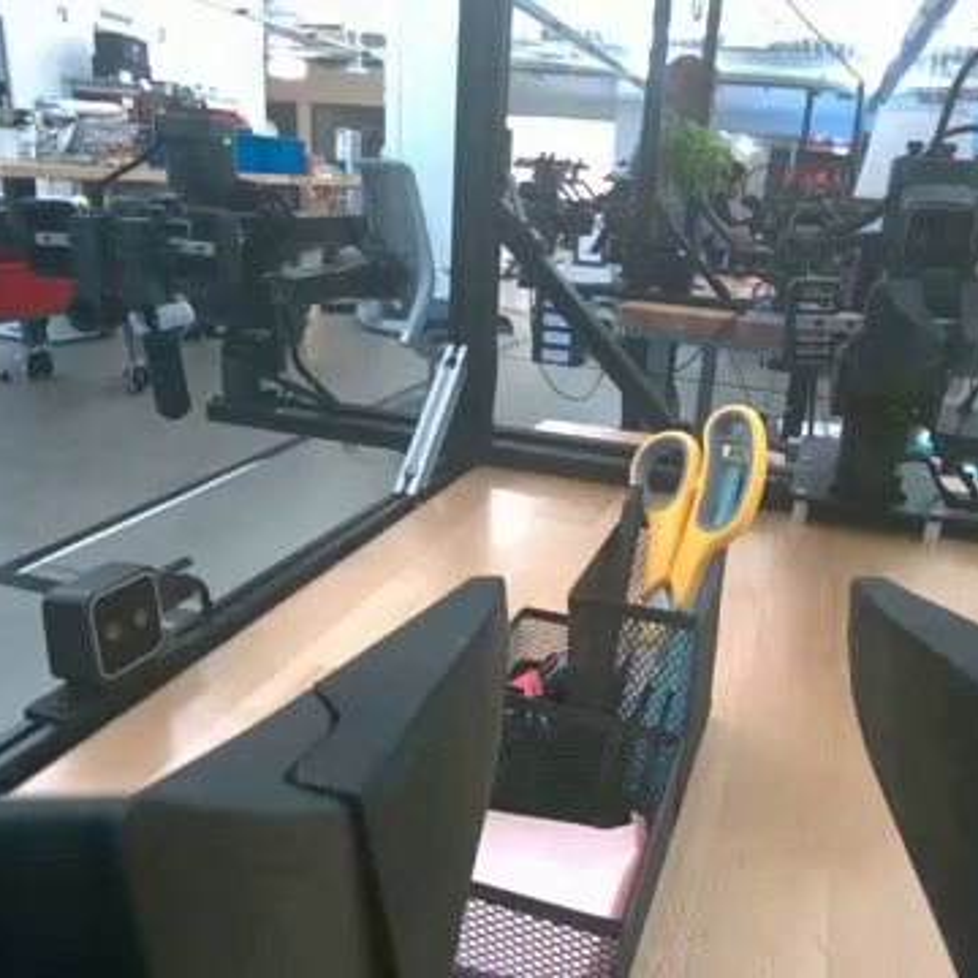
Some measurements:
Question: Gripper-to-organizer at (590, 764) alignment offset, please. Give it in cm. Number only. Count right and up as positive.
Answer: [-1.5, -15.8]

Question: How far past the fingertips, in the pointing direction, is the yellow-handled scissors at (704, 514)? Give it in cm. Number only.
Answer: 26.5

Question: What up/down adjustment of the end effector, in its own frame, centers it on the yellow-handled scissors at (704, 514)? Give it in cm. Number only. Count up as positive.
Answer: -9.0

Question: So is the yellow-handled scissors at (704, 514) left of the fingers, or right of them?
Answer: right

